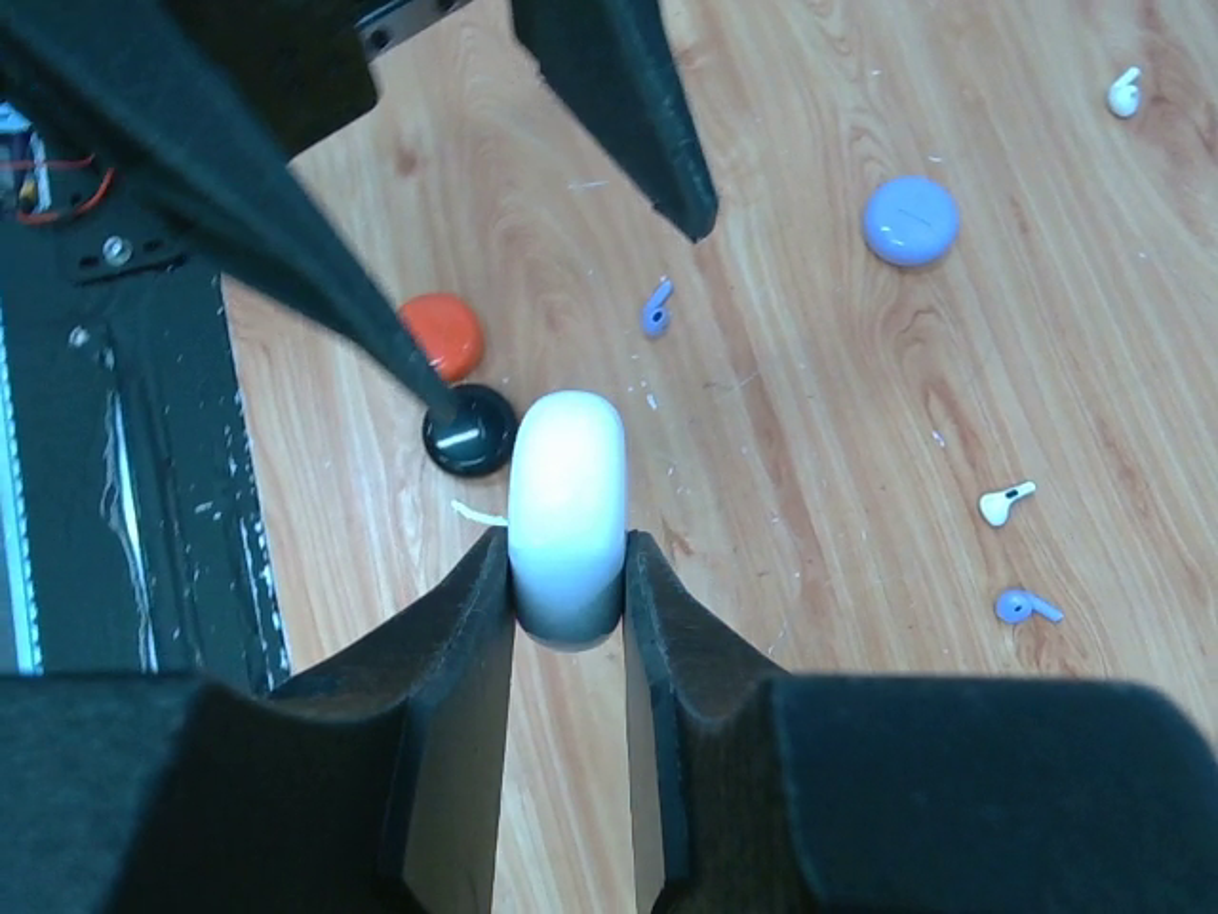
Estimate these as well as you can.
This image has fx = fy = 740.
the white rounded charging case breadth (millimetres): 20
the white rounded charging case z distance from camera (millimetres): 122
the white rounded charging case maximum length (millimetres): 46
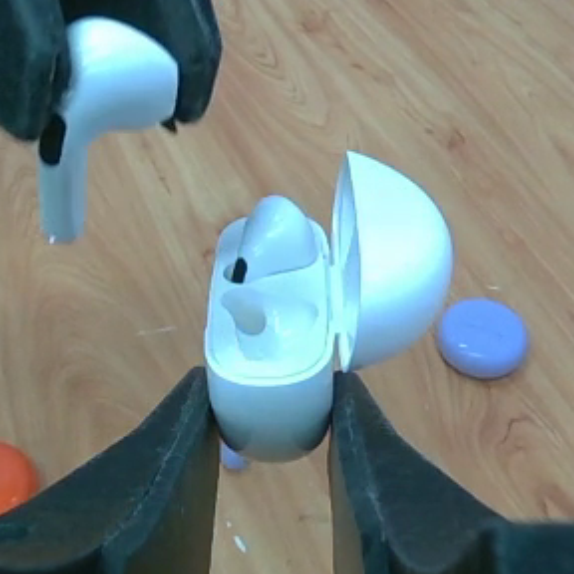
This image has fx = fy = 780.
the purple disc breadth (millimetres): 49
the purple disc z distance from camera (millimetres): 417
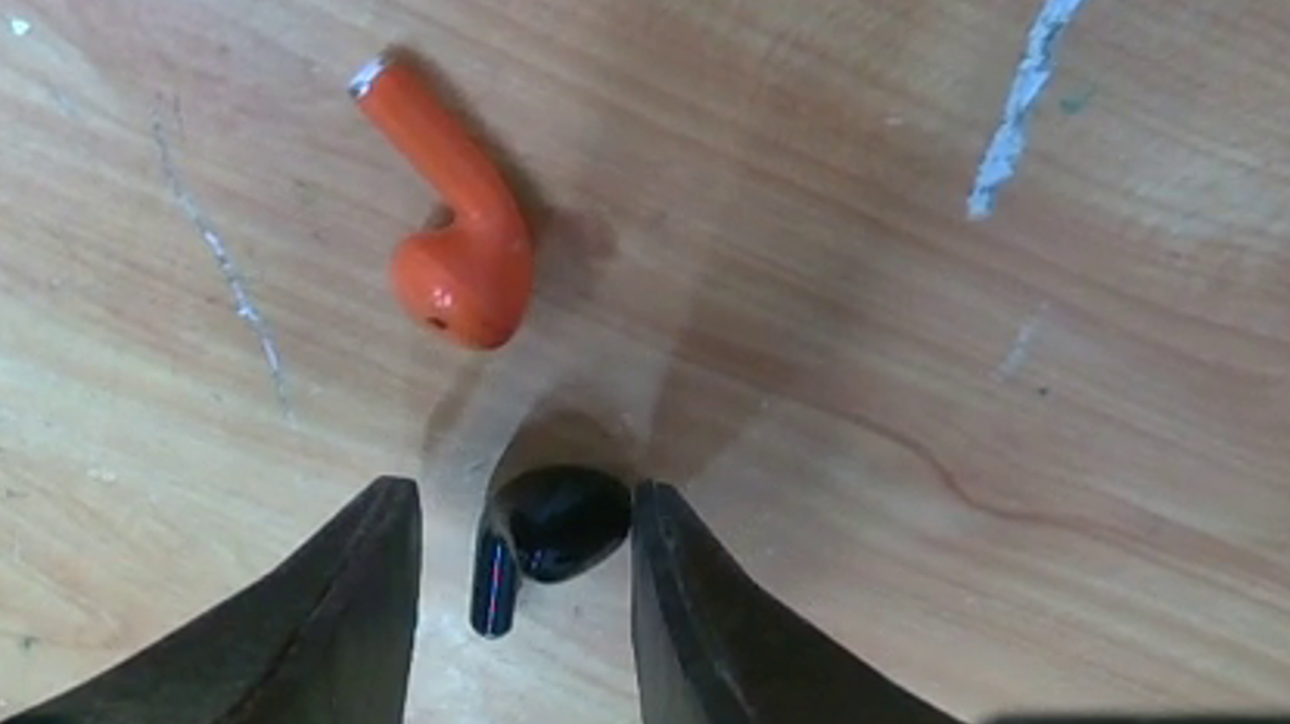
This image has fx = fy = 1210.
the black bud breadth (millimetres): 14
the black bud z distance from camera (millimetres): 148
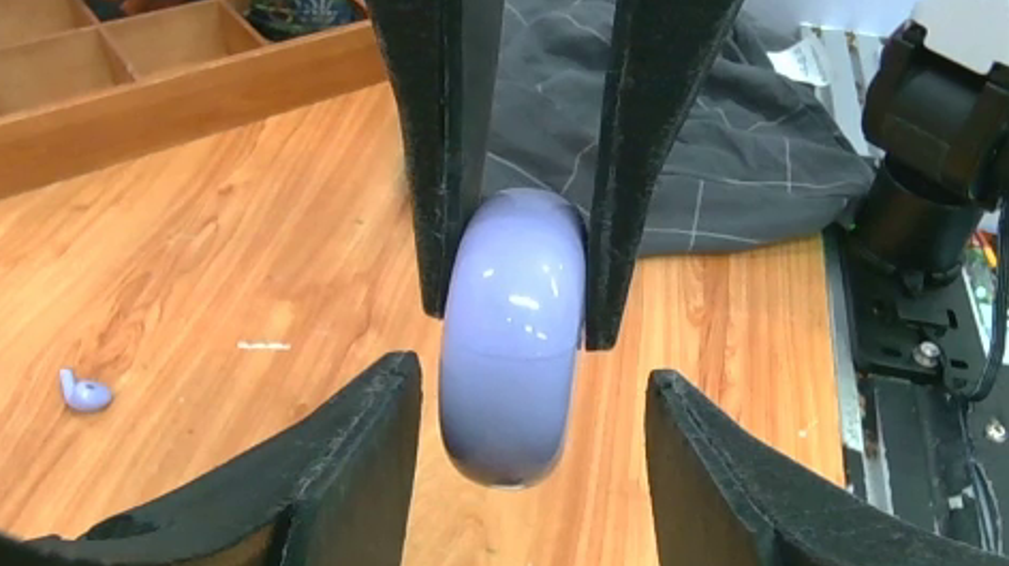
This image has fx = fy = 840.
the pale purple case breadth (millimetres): 20
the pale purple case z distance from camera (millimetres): 118
